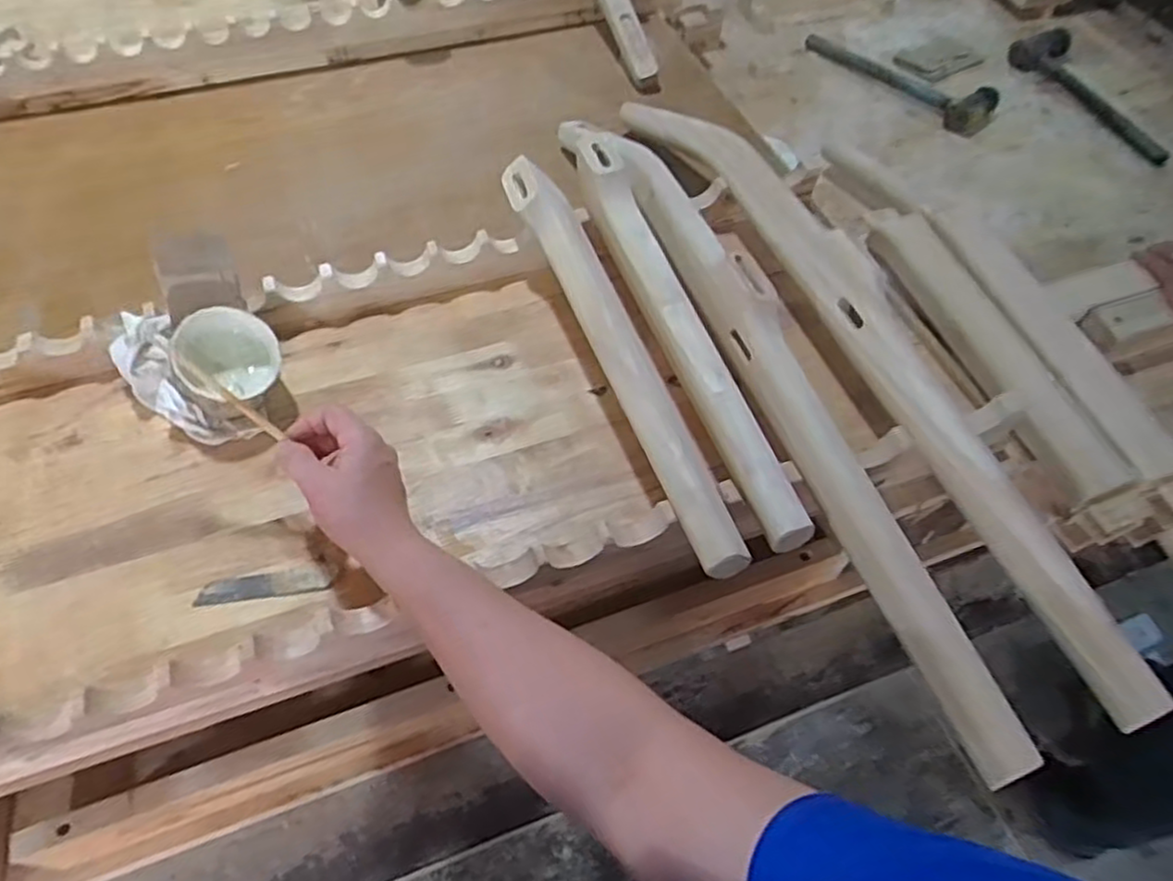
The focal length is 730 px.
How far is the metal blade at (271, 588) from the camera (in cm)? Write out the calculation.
Edges: (194, 599), (333, 577)
Actual size ≈ 10.4 cm
Apparent size = √((333 - 194)² + (599 - 577)²) = 141 px
Depth = focal length · actual size / apparent size = 730 · 10.4 / 141 = 53.8 cm
